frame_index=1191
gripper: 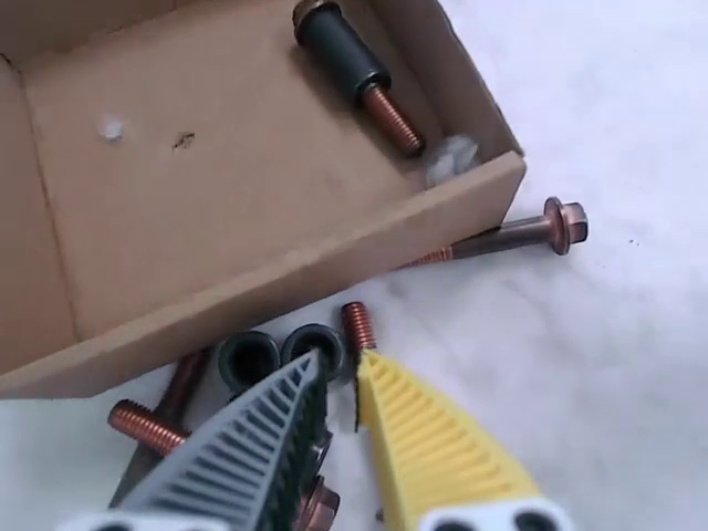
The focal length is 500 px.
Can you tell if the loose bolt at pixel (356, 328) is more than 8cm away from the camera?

Yes.

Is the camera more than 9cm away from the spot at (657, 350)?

Yes.

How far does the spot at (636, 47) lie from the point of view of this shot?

It's about 21.7cm away.

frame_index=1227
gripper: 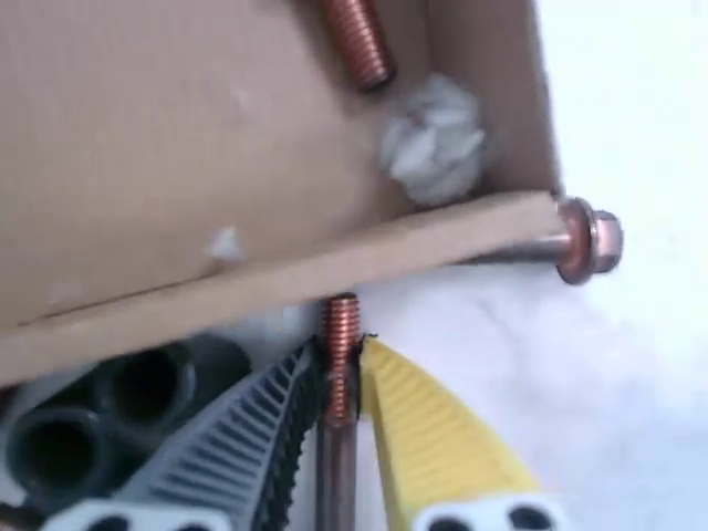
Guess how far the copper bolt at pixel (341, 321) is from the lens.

About 11.3cm.

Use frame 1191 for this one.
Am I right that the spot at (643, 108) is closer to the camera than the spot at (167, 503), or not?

No.

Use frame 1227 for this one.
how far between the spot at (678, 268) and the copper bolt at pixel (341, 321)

Straight line: 7.9cm.

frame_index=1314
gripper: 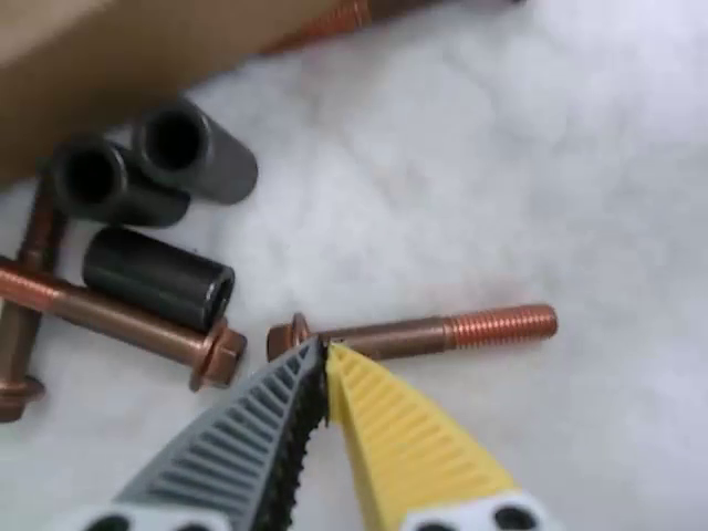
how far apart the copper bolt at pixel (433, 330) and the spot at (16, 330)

Around 10.7cm, point to point.

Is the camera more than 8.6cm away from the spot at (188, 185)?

Yes.

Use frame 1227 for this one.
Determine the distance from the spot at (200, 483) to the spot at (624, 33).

Looks like 12.6cm.

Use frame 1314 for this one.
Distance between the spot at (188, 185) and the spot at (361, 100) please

Just about 5.2cm.

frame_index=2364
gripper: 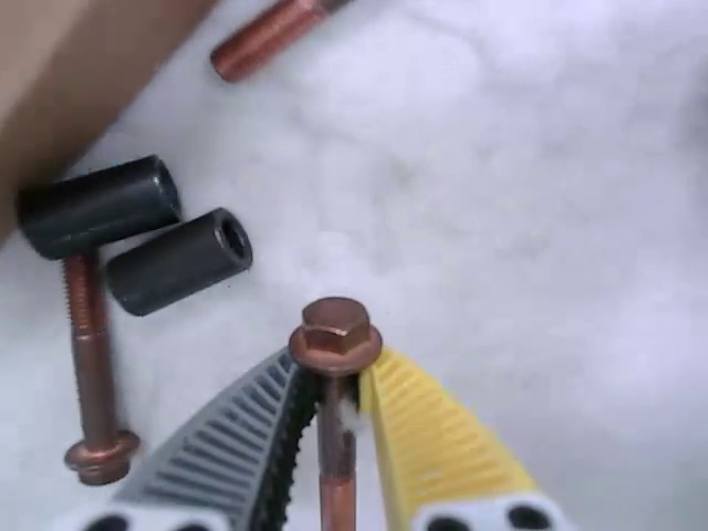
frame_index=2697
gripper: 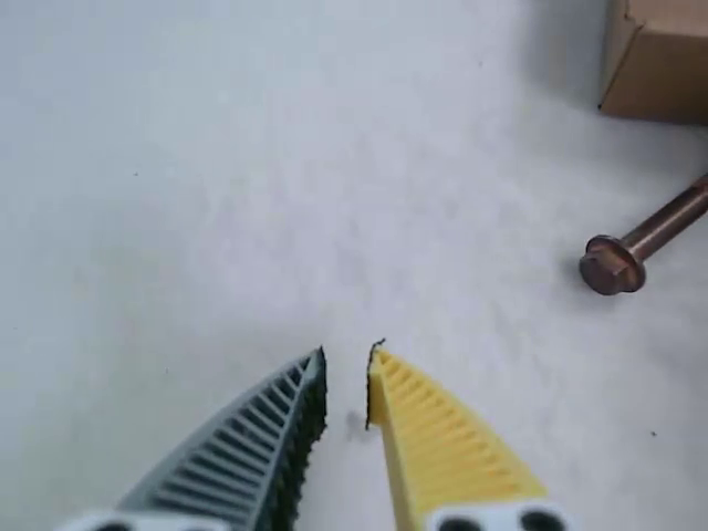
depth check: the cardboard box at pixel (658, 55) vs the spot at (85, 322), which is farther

I'd go with the spot at (85, 322).

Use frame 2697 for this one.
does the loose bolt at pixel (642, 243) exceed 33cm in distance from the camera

No.

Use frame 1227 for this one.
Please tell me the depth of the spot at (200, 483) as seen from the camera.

The spot at (200, 483) sits about 8.3cm away.

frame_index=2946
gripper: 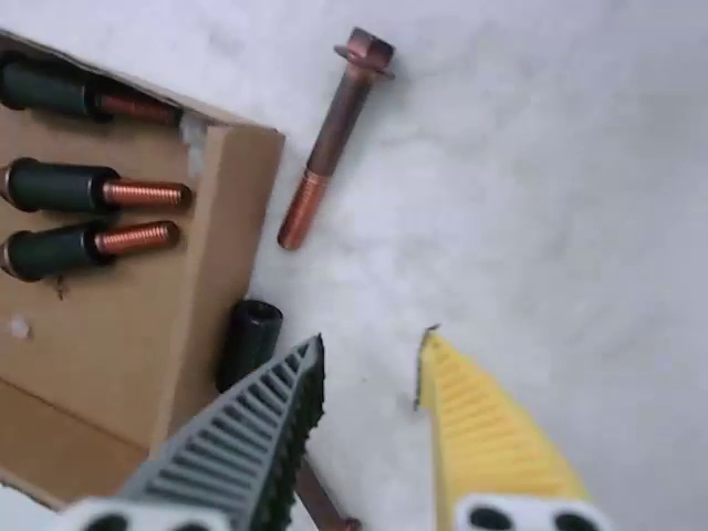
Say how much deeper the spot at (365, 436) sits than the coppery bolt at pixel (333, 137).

Just about 3.1cm.

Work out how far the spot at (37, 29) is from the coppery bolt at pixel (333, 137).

approx 13.7cm

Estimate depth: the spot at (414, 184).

Its depth is about 17.5cm.

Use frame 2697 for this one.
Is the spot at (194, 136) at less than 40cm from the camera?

Yes.

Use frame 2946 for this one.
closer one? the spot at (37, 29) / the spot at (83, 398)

The spot at (37, 29) is closer to the camera.

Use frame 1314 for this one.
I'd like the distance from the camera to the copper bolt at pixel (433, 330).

Roughly 13.2cm from the viewpoint.

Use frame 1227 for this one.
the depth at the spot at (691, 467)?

That's 11.9cm.

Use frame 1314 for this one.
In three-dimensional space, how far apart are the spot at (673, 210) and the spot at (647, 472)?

My estimate is 7.8cm.

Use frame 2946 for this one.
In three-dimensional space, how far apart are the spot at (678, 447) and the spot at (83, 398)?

Just about 25.4cm.

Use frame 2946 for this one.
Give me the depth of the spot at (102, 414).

It's 24.4cm away.

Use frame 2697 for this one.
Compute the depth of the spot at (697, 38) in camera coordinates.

Depth: 15.3cm.

